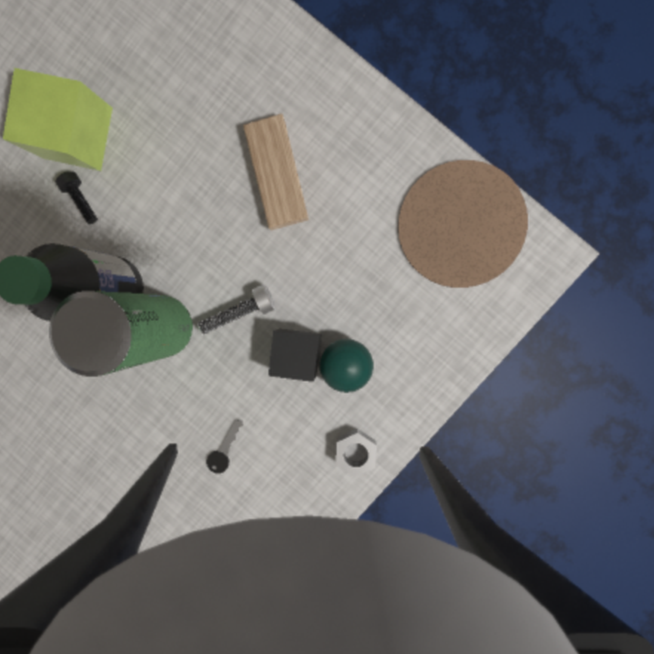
Find the distance between the ball at (346, 365) and the camera. Report lengths in inches. Use a full sentence.
=> The image puts the ball at (346, 365) at a depth of 15.6 inches.
Okay, the bottle at (61, 276) versus the cube at (294, 355): which one's closer to the camera? Use a full sentence.
=> Depth-wise, of the bottle at (61, 276) and the cube at (294, 355), the nearer is the bottle.
Roughly how far is the block at (276, 172) from the cube at (294, 355) in the actual scene in inches? Use a full sentence.
=> The distance from the block at (276, 172) to the cube at (294, 355) is 5.7 inches.
I need to know if the bolt at (240, 310) is closer than 11 inches to the camera. (Y/N)
=> N.
For this image, determine the depth of the block at (276, 172). Report lengths in inches. Tell me briefly.
=> The block at (276, 172) is at a depth of 16.5 inches.
Is the can at (117, 331) in front of the key at (223, 453), as seen from the camera? (Y/N)
=> Y.
Distance between the ball at (346, 365) and the bottle at (61, 276) please
Report lengths in inches. Use a full sentence.
=> Measured point to point, the ball at (346, 365) and the bottle at (61, 276) are 8.1 inches apart.
Guess how far the nut at (361, 464) is from the lens. Report lengths in inches. Tell me briefly.
=> The scene depth at the nut at (361, 464) is 16.9 inches.
